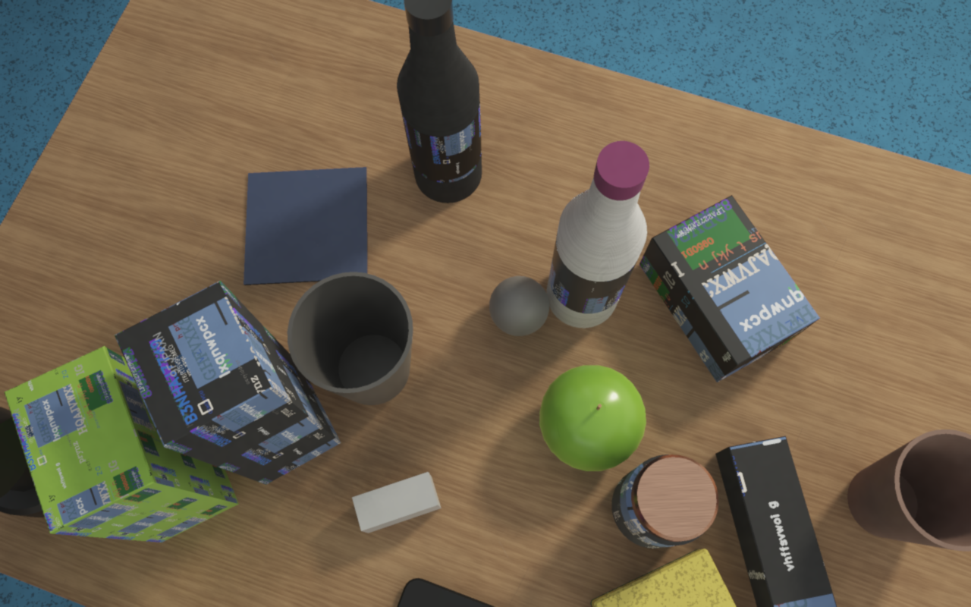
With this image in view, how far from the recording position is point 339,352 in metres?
0.661

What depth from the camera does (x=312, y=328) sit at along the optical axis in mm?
599

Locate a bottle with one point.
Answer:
(599, 239)

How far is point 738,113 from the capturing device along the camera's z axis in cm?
73.7

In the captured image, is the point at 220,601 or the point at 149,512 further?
the point at 220,601

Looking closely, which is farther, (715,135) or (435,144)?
(715,135)

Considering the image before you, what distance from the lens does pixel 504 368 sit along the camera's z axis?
2.186ft

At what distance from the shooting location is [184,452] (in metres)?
0.467

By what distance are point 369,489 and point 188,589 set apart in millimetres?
153

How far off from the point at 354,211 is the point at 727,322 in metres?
0.325

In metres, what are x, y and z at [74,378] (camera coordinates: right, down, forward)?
(-0.250, 0.046, 0.496)

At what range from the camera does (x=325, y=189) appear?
71.5cm

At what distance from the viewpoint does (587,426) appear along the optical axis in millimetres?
579

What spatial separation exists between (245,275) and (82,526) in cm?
26.0

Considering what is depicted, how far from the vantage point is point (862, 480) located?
0.602 meters

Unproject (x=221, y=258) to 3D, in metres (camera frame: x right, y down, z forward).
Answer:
(-0.227, -0.039, 0.699)

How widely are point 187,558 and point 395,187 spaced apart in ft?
1.132

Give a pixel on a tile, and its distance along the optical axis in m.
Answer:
(305, 225), 0.705 m

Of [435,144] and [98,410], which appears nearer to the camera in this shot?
[98,410]
